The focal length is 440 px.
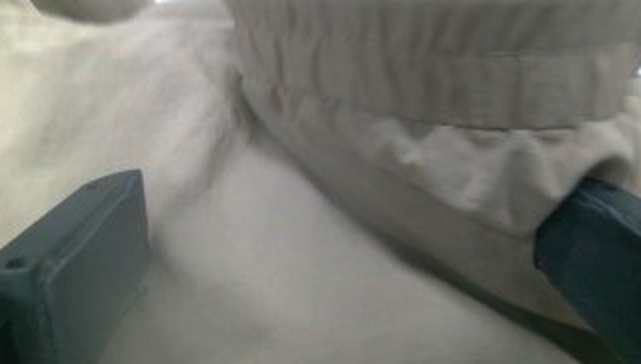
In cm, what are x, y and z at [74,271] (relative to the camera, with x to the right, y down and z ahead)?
(-3.4, 1.2, 5.9)

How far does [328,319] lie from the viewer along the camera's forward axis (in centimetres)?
8.6

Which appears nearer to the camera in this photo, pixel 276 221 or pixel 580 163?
pixel 580 163

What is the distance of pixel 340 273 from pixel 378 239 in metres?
0.01

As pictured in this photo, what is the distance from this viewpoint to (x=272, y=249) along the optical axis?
9.2 cm

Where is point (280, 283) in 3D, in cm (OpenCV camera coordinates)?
(-0.8, 2.0, 8.8)

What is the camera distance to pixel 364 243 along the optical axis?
95 mm

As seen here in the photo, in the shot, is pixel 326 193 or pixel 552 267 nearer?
pixel 552 267

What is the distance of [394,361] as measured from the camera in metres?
0.08

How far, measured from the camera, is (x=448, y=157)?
0.252ft

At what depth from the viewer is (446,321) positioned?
0.09 m

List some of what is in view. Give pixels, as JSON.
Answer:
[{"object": "elastic waistband", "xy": [436, 41]}]

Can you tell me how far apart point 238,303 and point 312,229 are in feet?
0.07

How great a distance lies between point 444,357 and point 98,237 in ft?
0.21

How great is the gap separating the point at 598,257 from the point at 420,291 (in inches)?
1.24

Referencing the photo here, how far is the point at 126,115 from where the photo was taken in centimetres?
10.0

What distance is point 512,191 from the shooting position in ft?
0.25
